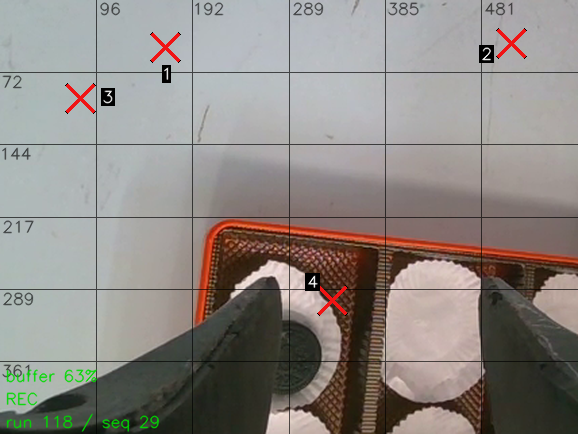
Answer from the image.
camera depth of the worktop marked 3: 379 mm
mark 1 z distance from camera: 389 mm
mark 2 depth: 430 mm
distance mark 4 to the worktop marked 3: 201 mm
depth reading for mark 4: 386 mm
